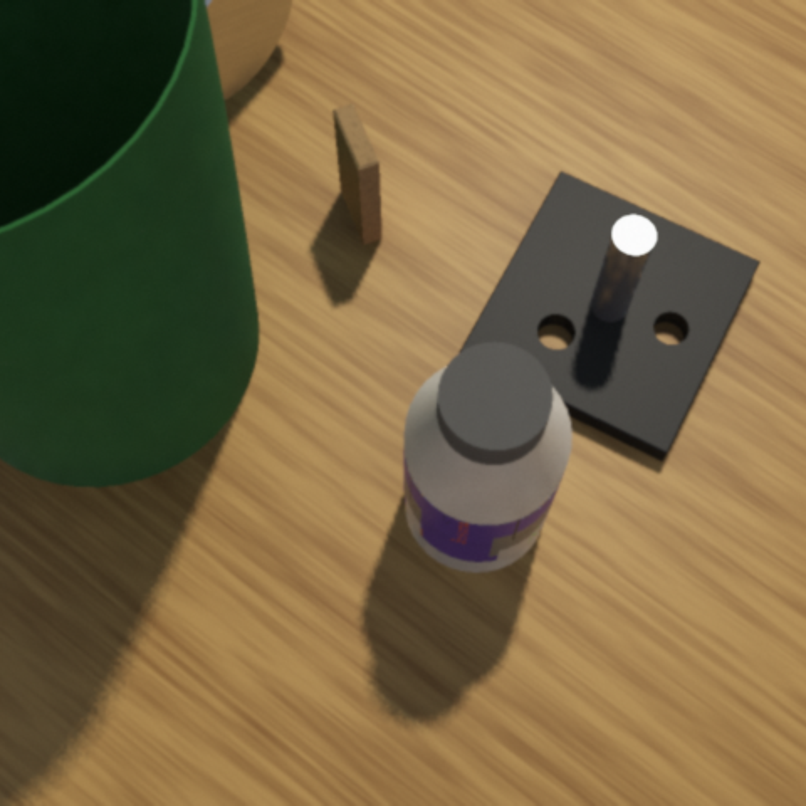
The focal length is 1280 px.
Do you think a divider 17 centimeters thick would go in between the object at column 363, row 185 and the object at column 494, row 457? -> no
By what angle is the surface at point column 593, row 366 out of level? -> about 0°
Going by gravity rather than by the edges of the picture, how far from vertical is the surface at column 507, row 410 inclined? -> about 90°
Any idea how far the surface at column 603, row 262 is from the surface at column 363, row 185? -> about 8 centimeters
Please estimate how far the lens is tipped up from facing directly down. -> about 20°
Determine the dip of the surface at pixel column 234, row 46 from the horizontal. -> about 90°
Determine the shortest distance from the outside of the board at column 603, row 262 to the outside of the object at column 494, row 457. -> about 2 centimeters
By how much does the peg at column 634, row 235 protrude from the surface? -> about 5 centimeters
